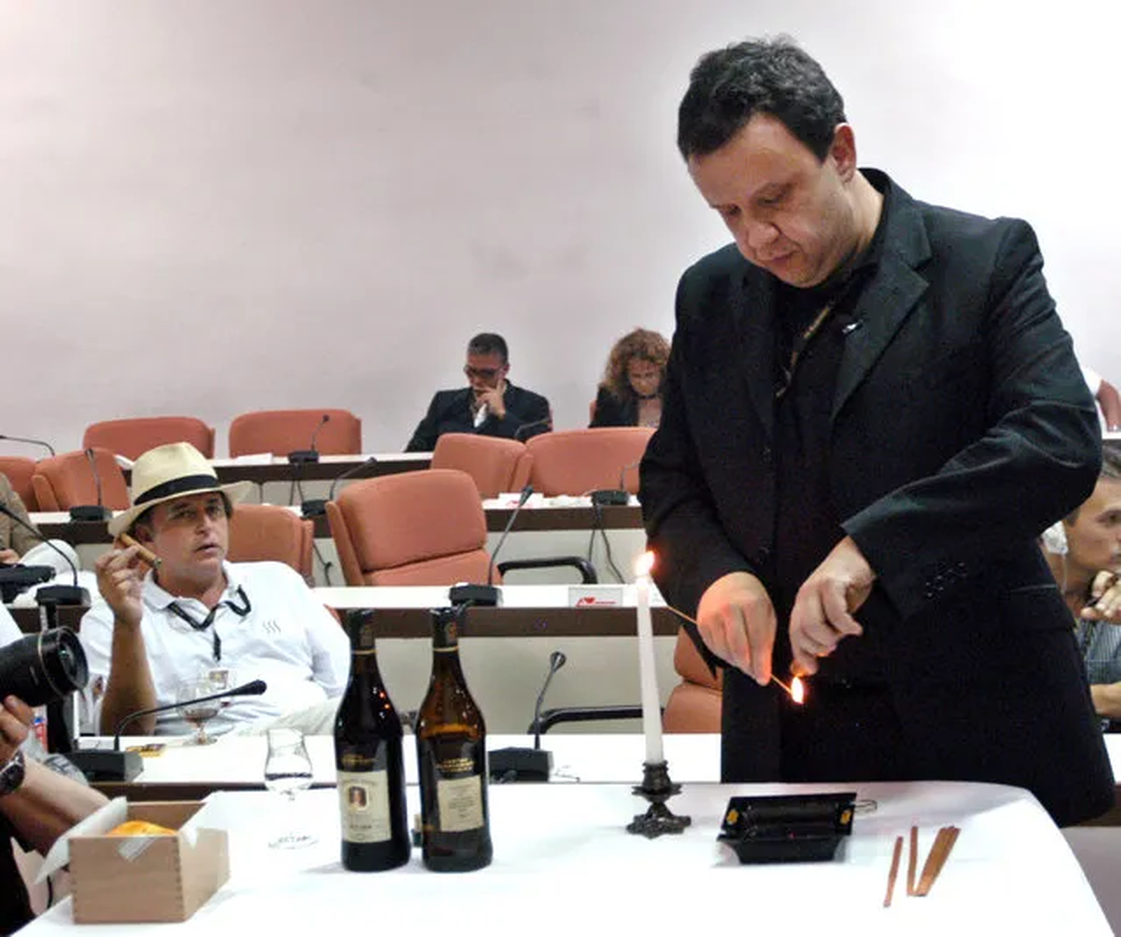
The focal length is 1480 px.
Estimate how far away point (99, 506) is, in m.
5.566
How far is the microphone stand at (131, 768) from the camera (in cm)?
237.7
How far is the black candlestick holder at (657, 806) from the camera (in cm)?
157.3
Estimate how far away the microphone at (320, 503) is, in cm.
635.0
